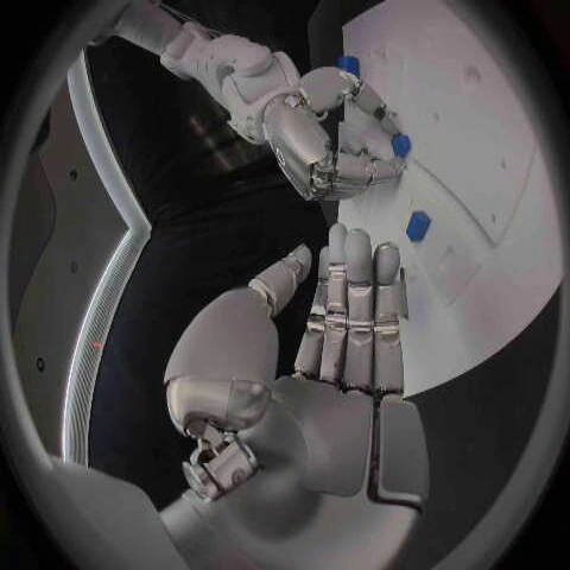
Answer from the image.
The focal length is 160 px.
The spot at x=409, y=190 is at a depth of 13.5 cm.
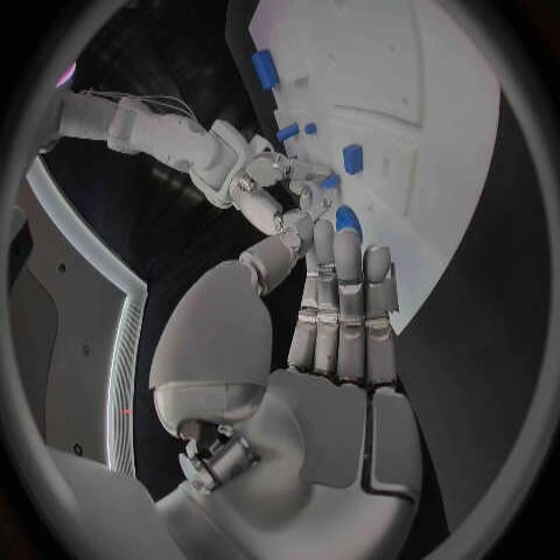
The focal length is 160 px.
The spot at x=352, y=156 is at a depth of 12.6 cm.
